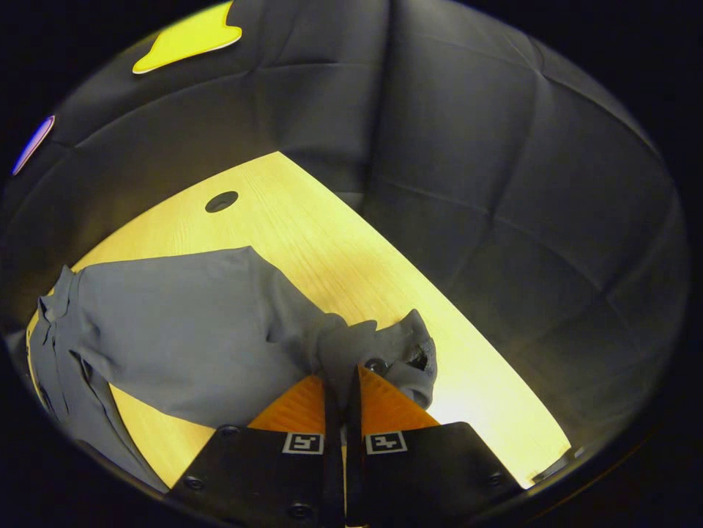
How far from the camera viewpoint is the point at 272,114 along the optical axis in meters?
0.347

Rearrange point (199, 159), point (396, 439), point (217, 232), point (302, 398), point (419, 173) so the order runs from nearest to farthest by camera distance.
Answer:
point (396, 439) → point (302, 398) → point (217, 232) → point (199, 159) → point (419, 173)

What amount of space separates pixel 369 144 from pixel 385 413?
0.540 metres

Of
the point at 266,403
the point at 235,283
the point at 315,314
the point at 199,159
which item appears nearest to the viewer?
the point at 266,403

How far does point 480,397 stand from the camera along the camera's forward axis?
144 millimetres

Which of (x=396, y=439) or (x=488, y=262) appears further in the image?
(x=488, y=262)

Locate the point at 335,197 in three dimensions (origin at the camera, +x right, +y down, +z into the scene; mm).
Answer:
(-21, -105, 315)

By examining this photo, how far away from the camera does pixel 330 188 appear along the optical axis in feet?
1.783

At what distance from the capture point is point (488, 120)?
11.06 inches

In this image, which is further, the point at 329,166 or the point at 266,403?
the point at 329,166

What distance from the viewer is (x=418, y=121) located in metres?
0.355

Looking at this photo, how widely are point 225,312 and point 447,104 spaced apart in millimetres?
484

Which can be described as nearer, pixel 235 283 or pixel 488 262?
pixel 235 283

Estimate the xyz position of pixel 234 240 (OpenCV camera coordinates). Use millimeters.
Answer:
(-142, -33, 260)

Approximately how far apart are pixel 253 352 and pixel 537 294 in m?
0.543

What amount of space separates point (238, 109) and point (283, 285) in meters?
0.374

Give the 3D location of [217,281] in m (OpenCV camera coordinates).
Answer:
(-0.134, 0.019, 0.208)

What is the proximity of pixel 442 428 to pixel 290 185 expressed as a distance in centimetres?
36.7

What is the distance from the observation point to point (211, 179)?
374 millimetres

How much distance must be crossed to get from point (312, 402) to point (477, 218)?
46.1 centimetres

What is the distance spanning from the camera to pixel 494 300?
48.5cm

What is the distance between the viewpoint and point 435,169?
403 millimetres

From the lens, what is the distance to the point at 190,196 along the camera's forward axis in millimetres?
336
